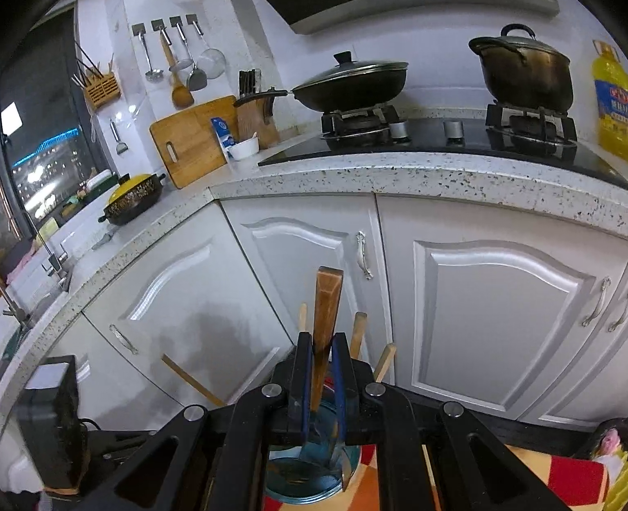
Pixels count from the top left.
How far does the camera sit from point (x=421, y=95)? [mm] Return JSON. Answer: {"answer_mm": 671}
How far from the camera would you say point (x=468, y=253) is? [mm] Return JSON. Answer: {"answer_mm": 339}
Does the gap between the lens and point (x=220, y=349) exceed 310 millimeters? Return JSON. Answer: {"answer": true}
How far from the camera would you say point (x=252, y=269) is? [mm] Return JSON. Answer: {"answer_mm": 795}
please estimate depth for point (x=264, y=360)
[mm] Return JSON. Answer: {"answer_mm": 894}
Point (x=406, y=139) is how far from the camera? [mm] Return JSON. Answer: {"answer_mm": 392}
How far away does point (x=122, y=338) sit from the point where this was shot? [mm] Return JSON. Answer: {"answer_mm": 461}
